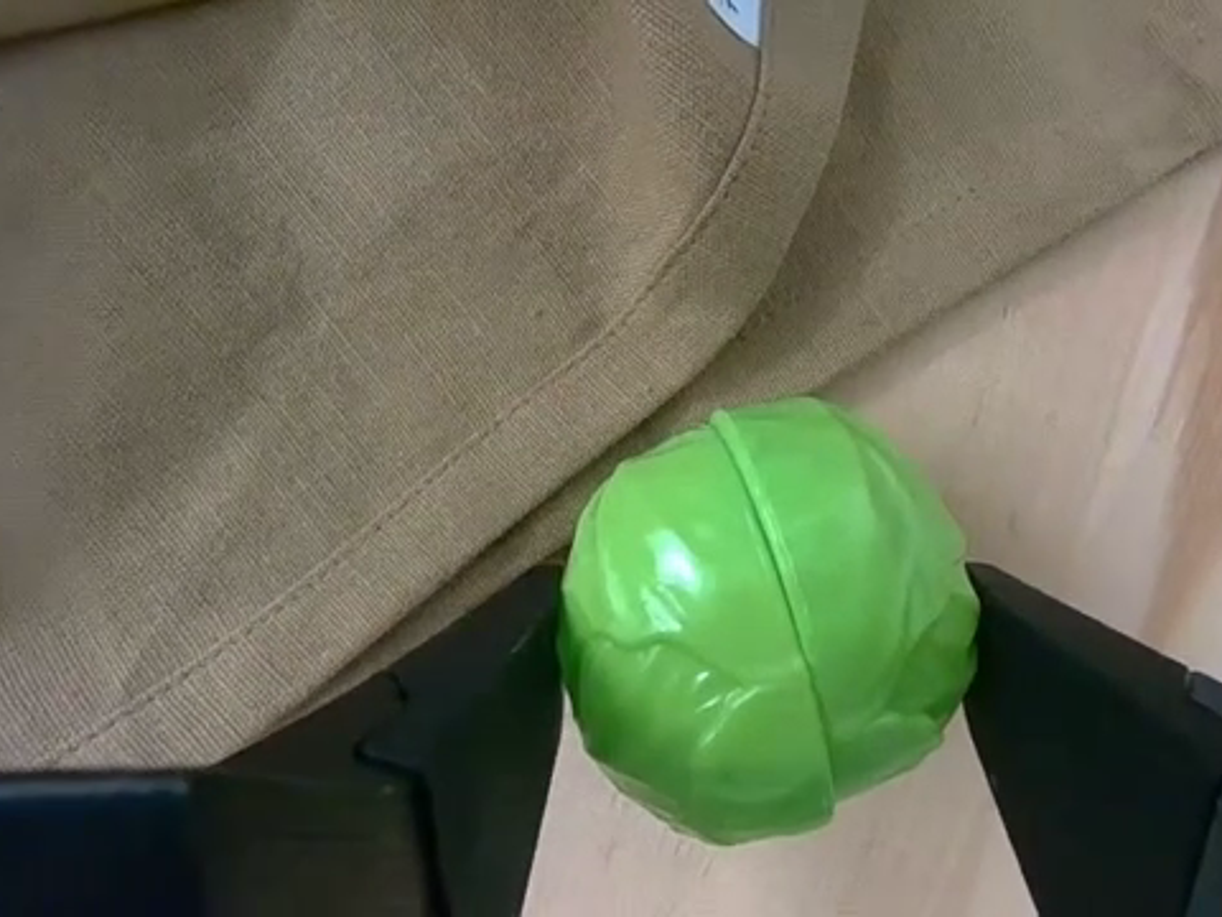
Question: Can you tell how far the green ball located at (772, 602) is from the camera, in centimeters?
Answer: 8.6 cm

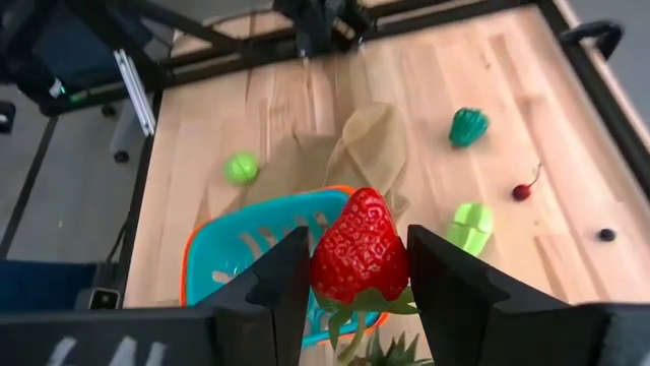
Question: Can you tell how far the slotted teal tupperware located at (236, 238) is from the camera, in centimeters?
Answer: 42.7 cm

